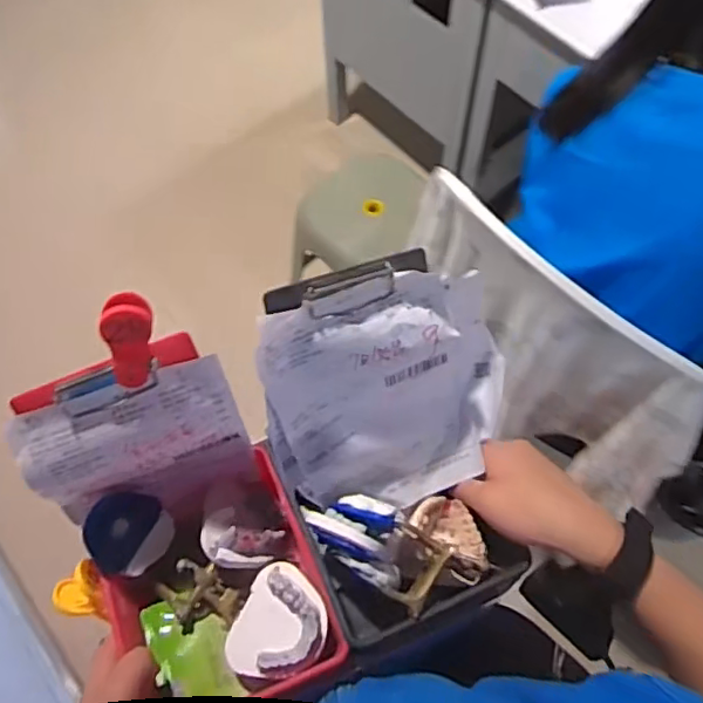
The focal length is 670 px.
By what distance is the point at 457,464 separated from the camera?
54.3cm

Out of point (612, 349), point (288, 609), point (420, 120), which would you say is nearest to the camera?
point (288, 609)

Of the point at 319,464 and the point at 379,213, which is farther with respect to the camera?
the point at 379,213

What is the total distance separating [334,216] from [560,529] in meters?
1.226

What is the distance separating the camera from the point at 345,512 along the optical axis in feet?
1.631

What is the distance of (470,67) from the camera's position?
1619mm

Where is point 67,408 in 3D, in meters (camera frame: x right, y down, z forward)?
(-0.189, 0.038, 0.447)

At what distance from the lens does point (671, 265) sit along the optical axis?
40.35 inches

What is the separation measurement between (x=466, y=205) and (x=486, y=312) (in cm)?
18.2

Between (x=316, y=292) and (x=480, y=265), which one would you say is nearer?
(x=316, y=292)

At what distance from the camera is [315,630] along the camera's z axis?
488mm

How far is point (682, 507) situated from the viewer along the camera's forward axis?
1529 mm

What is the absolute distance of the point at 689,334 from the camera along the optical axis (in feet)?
3.424

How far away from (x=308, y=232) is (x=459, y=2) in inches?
24.51

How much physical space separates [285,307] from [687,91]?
0.794m

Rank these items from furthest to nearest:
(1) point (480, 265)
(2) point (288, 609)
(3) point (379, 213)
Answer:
(3) point (379, 213) > (1) point (480, 265) > (2) point (288, 609)

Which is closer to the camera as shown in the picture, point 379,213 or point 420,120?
point 379,213

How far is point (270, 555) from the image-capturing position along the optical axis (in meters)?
0.538

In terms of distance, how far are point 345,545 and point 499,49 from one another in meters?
1.413

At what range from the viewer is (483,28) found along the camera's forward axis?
4.974 feet

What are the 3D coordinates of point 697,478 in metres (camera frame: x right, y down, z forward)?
(0.859, 0.315, 1.662)

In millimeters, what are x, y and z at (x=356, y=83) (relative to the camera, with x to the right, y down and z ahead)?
(18, -891, 2224)

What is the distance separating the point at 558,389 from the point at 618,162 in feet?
1.179
